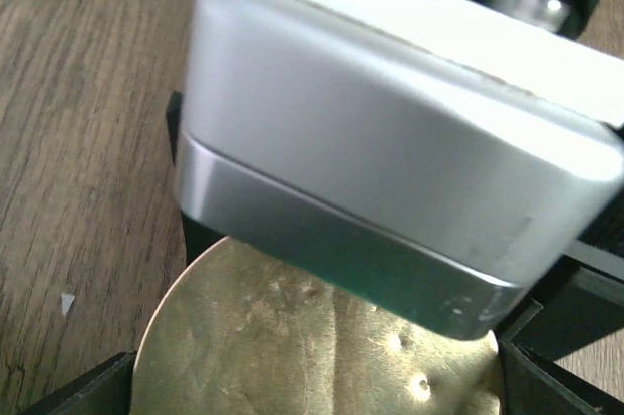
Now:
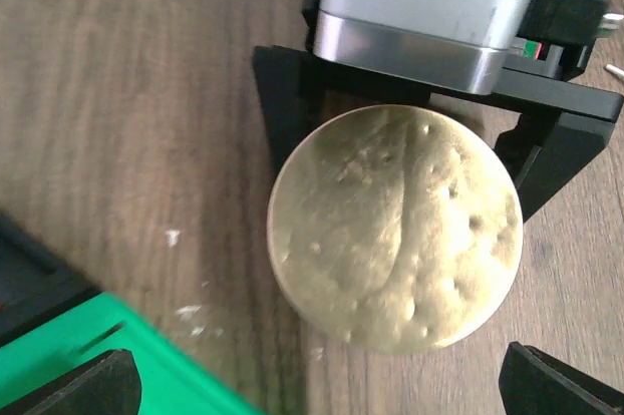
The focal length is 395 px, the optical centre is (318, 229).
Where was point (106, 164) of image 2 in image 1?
[2, 193]
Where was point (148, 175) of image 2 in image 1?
[53, 216]
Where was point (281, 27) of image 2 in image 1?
hidden
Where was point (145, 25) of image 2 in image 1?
[93, 24]
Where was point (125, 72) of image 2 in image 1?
[54, 78]
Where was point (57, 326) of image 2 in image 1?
out of view
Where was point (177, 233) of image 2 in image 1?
[72, 298]
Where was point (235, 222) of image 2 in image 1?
[149, 295]
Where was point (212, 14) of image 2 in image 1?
[178, 24]
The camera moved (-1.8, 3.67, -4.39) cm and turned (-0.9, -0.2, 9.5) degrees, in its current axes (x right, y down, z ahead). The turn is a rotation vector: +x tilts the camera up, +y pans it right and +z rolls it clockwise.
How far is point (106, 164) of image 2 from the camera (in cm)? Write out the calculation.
In image 1: (2, 193)
Lens distortion: small
Corrected for the turn = (2, 193) rotated by (0.9, 0.2, -9.5) degrees = (2, 239)
Parallax in x = 2 - 106 = -104 px
Pixels from centre = 2 - 318 = -316 px
Depth = (focal length × move right - pixels from centre × move ahead) / parallax = (395 × (-1.8) - (-316) × (-4.39)) / (-104) = (-711 - 1387.24) / (-104) = -2098.24 / (-104) = 20.2 cm
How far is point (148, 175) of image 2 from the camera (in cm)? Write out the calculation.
In image 1: (53, 216)
Lens distortion: small
Corrected for the turn = (53, 216) rotated by (0.9, 0.2, -9.5) degrees = (56, 254)
Parallax in x = 56 - 148 = -92 px
Pixels from centre = 56 - 318 = -262 px
Depth = (focal length × move right - pixels from centre × move ahead) / parallax = (395 × (-1.8) - (-262) × (-4.39)) / (-92) = (-711 - 1150.18) / (-92) = -1861.18 / (-92) = 20.2 cm
